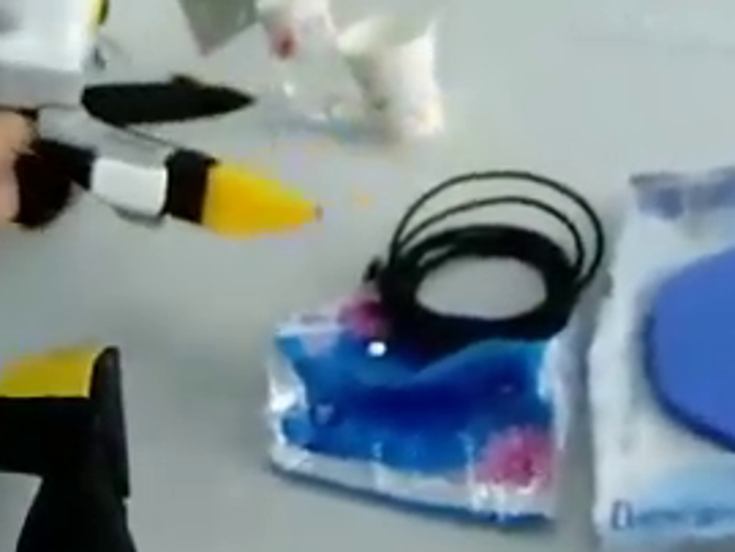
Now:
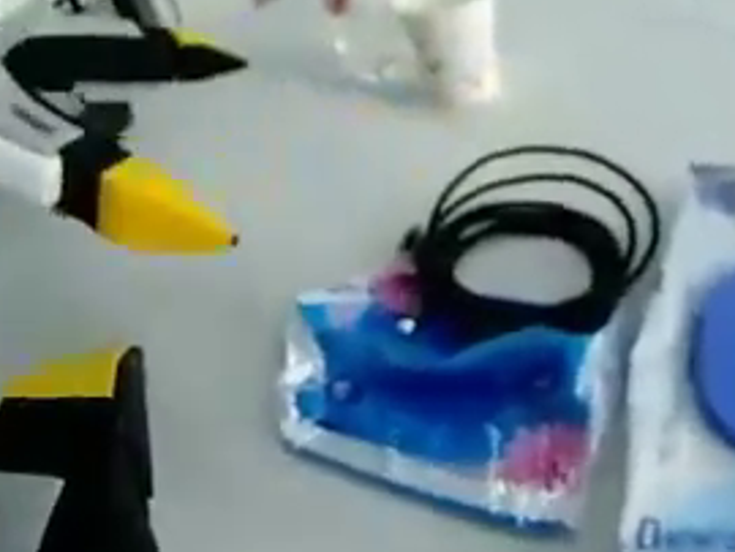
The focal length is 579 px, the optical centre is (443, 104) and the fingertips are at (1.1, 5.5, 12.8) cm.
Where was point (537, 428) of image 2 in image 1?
[508, 431]
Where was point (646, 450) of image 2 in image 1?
[609, 441]
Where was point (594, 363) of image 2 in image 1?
[553, 366]
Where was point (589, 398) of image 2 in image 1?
[552, 399]
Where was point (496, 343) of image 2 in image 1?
[459, 357]
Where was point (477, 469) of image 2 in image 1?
[456, 473]
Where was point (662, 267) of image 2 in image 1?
[610, 274]
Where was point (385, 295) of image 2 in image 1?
[354, 322]
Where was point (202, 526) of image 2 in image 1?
[194, 547]
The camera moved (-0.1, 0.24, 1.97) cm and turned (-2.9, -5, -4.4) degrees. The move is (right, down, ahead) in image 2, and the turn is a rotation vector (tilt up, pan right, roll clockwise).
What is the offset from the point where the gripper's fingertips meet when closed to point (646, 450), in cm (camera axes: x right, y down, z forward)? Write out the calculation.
In image 1: (609, 441)
Lens distortion: too large to triangulate
Depth ≈ 16.9 cm
Right of the camera ≈ 7.2 cm
Down from the camera ≈ 12.3 cm
Offset = (right, down, depth) − fingertips = (7.2, 12.3, 16.9) − (1.1, 5.5, 12.8) = (6.1, 6.8, 4.1) cm
Would the fingertips close on that exact spot? no
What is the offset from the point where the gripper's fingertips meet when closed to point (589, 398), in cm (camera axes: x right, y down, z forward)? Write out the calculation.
In image 1: (552, 399)
Lens distortion: noticeable, but triangulation still works here
With the camera's turn undone = (552, 399) rotated by (2.9, 5, 4.4) degrees = (580, 377)
Disparity in y = 377 − 398 = -21 px
Pixels from centre = 377 − 104 = 273 px
Depth = (focal length × move down − pixels from centre × move ahead) ÷ disparity = (579 × 0.24 − 273 × 1.97) ÷ (-21) = (138.96 − 537.81) ÷ (-21) = -398.85 ÷ (-21) = 19.0 cm
Right of the camera ≈ 5.4 cm
Down from the camera ≈ 10.9 cm
Offset = (right, down, depth) − fingertips = (5.4, 10.9, 19.0) − (1.1, 5.5, 12.8) = (4.3, 5.4, 6.2) cm
Would the fingertips close on that exact spot? no
